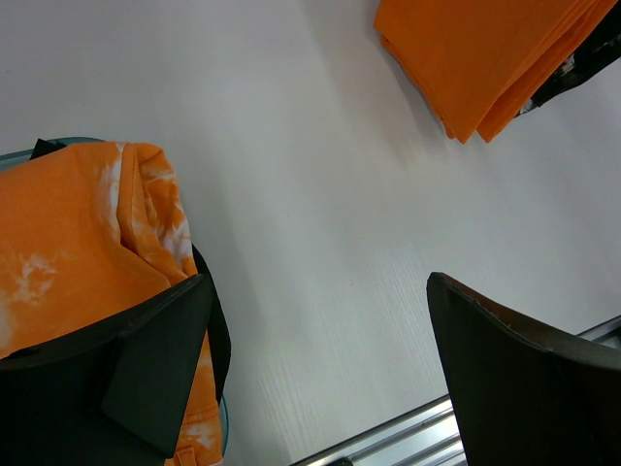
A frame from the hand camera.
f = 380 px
Q: Relative to my fingertips, how far to the side is the black garment seen at (600,49), in millimeters?
A: Seen from the wrist camera, the black garment seen at (600,49) is offset from the fingertips by 299 mm right.
Q: Distance from the jaw tips to the cloth seen at (477,57) along the approach axis, in millimeters?
A: For the fingertips to be even with the cloth seen at (477,57), the arm must advance 312 mm.
Q: how much further forward from fingertips to the black garment seen at (600,49)
I need it in millimeters.
A: The black garment seen at (600,49) lies ahead of the gripper tips, along the gripper axis, by 329 mm.
Q: How far does the cloth seen at (477,57) sit to either side of the jaws, in millimeters?
A: With respect to the gripper tips, the lateral displacement of the cloth seen at (477,57) is 165 mm right.
